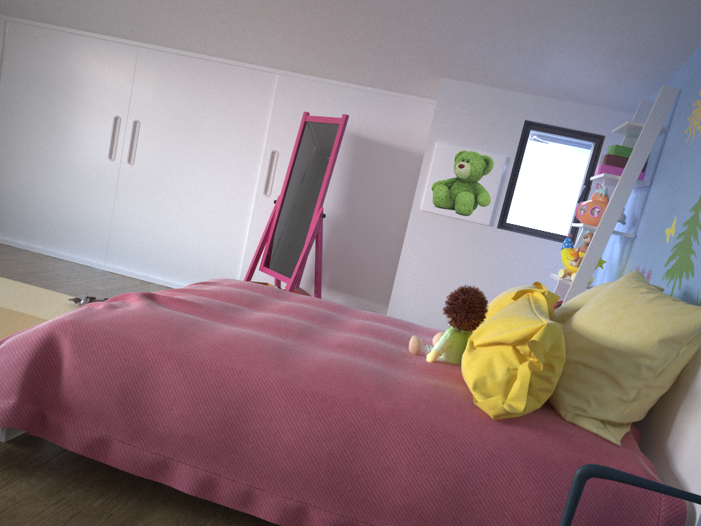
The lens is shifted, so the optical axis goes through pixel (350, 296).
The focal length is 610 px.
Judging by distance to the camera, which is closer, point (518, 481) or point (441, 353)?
point (518, 481)

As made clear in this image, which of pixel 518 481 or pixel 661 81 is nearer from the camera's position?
pixel 518 481

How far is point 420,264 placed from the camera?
4.00 meters

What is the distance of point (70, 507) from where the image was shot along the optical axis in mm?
1697

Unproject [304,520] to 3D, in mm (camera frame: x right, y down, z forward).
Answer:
(-129, 625, 1693)

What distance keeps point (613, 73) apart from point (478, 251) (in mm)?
1269

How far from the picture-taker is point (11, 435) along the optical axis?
6.51 feet

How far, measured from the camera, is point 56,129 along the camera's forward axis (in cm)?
478

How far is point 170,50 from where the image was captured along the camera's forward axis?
177 inches

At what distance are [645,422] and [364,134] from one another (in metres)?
2.88

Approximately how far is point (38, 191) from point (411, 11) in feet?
11.0

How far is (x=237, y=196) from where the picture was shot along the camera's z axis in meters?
4.58

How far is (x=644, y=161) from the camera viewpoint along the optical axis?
3.01 m

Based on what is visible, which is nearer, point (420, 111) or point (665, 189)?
point (665, 189)

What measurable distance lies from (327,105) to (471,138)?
3.67 feet

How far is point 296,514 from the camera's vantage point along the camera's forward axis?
66.6 inches

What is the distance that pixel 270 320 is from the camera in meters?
2.34

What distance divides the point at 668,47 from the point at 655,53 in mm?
81

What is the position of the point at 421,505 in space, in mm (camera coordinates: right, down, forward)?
(193, 568, 1651)

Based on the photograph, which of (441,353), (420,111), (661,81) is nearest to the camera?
(441,353)

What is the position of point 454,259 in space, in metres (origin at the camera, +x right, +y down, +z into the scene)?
(0.68, -0.24, 3.96)

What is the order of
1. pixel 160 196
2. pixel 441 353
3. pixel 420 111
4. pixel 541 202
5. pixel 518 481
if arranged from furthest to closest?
1. pixel 160 196
2. pixel 420 111
3. pixel 541 202
4. pixel 441 353
5. pixel 518 481

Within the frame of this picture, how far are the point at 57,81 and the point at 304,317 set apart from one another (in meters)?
3.48
